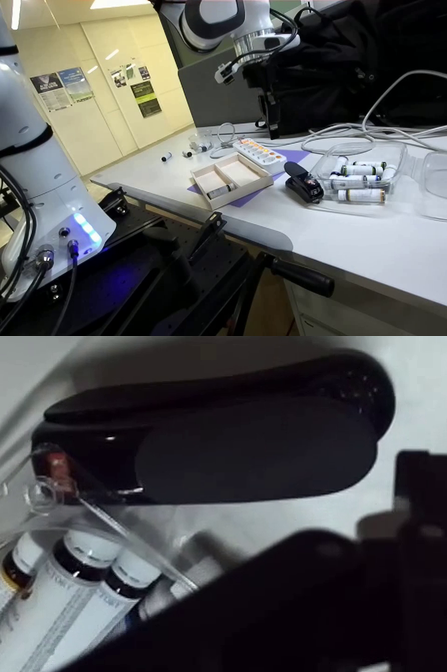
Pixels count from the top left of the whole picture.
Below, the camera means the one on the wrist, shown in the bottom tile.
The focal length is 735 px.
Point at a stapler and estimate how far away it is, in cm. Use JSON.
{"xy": [218, 441], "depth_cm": 24.3}
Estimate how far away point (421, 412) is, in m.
0.295
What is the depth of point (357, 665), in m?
0.126
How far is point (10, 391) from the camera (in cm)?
30.1
